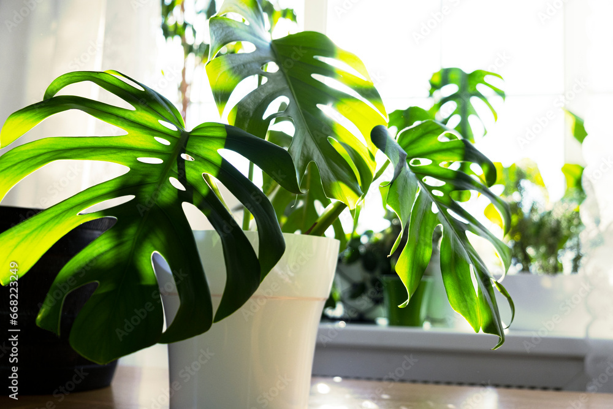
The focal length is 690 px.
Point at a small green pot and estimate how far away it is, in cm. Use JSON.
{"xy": [400, 297], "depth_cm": 146.7}
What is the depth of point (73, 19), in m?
1.178
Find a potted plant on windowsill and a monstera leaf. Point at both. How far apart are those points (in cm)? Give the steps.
Potted plant on windowsill: pixel (546, 246), depth ≈ 147.1 cm
Monstera leaf: pixel (436, 208), depth ≈ 89.4 cm
Gap across the image ≈ 35.3 cm
Depth gap = 147.1 − 89.4 = 57.7 cm
Straight-line distance = √(gap across the image² + depth gap²) = √(35.3² + 57.7²) = 67.6 cm
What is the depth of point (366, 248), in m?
1.571
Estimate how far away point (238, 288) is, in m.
0.709
